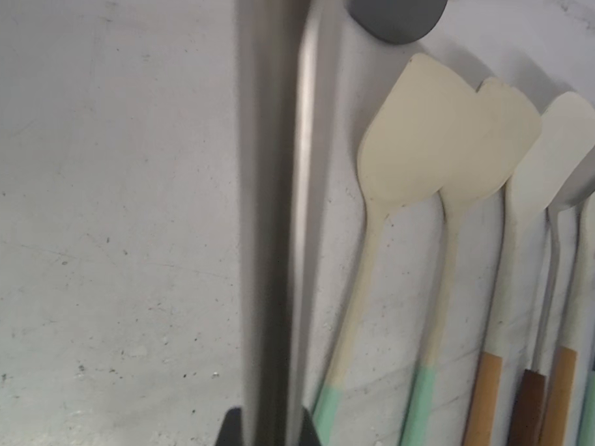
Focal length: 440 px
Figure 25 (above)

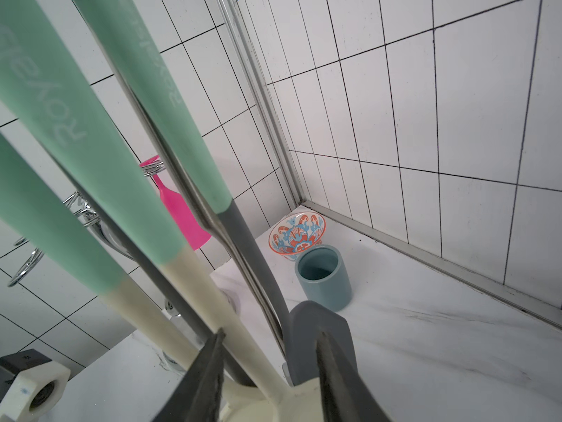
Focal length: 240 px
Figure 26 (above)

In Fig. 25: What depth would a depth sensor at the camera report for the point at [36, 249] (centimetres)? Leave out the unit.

18.6

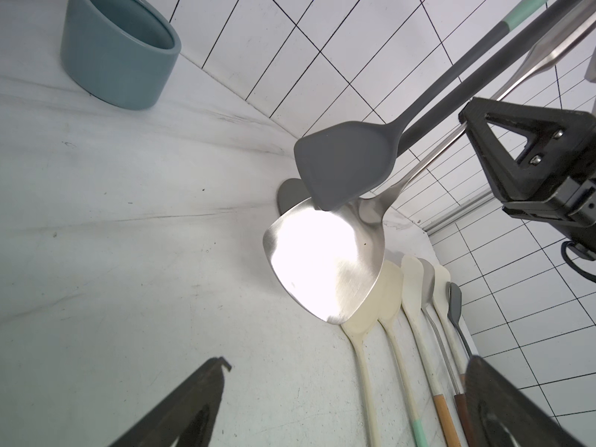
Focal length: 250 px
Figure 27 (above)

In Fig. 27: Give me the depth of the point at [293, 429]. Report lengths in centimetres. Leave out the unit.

22.0

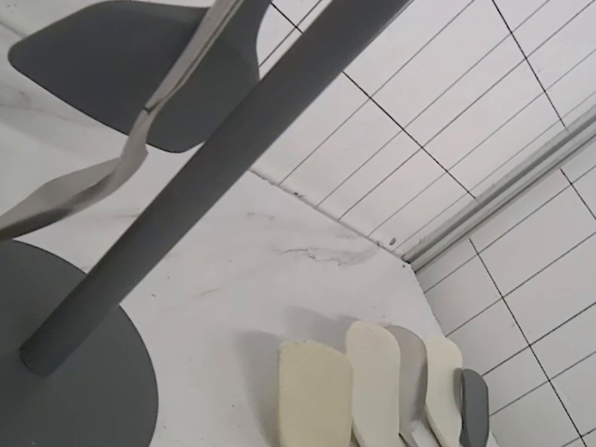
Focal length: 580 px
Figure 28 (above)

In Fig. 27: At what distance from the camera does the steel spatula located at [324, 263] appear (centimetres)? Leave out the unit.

24.3

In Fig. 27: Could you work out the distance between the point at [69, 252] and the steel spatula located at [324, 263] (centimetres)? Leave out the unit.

18.5

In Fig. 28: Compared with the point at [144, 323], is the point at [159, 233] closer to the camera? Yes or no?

yes

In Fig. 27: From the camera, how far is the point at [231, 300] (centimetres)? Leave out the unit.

24.4

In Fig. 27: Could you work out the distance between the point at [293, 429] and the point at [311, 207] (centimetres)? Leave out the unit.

18.3

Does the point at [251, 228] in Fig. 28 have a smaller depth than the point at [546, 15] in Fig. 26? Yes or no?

no

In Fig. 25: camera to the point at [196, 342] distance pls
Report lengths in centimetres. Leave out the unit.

24.3

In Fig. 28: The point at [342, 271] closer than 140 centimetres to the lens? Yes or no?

yes

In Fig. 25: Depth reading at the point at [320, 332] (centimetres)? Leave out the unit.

30.2

